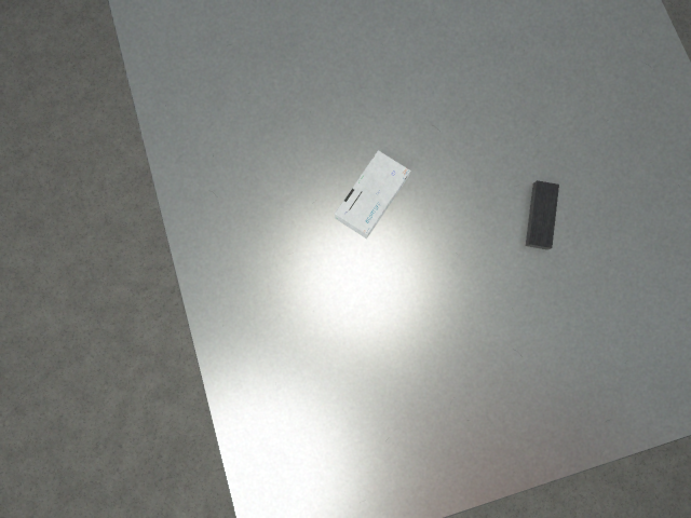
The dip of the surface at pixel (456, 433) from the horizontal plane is 0°.
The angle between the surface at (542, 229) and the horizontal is 0°.
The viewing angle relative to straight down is 10°.
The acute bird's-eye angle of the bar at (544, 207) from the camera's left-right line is 79°.
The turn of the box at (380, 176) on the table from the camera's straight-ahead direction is 35°.
